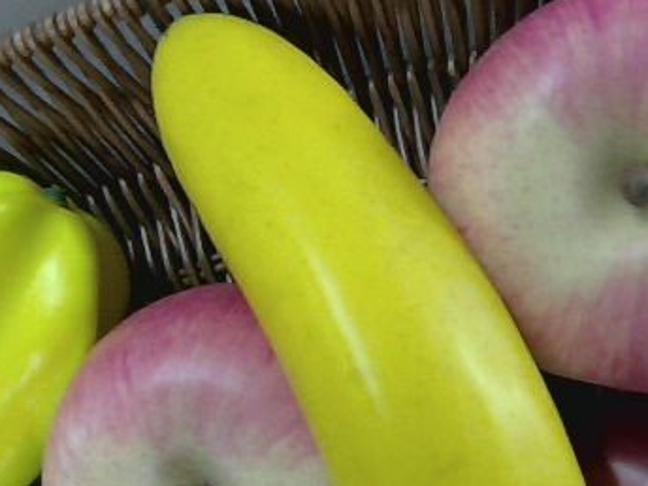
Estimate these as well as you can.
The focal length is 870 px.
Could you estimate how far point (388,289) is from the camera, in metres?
about 0.146 m
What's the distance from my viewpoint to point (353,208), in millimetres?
about 154 mm
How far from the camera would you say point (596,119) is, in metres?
about 0.150 m
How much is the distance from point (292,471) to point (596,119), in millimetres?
about 88 mm
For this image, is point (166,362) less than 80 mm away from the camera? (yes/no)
no
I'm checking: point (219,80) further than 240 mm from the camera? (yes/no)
no
